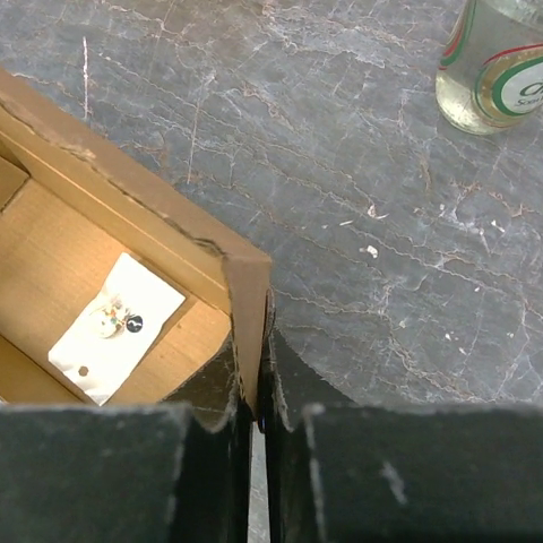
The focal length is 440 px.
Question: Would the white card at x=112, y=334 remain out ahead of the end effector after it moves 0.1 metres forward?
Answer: No

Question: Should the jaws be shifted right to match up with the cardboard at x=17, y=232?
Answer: No

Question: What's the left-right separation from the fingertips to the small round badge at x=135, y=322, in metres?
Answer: 0.070 metres to the left, more or less.

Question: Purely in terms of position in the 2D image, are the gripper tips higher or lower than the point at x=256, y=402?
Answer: The gripper tips are higher in the 2D image.

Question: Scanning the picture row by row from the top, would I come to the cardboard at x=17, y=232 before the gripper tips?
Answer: Yes.

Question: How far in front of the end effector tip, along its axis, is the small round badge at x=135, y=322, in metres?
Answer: The small round badge at x=135, y=322: 0.059 metres.

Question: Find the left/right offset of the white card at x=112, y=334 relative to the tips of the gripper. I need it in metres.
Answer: I'd say 0.083 metres to the left.

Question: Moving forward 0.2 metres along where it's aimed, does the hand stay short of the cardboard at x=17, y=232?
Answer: No

